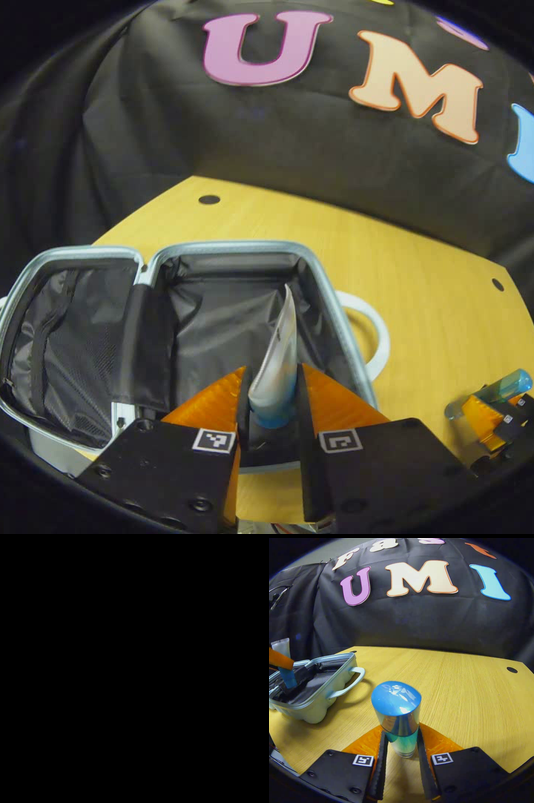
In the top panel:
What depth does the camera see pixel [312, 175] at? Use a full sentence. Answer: The z-distance from the camera to pixel [312, 175] is 55.7 cm.
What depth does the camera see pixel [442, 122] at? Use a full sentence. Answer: The z-distance from the camera to pixel [442, 122] is 32.5 cm.
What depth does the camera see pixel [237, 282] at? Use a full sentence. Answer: The z-distance from the camera to pixel [237, 282] is 34.4 cm.
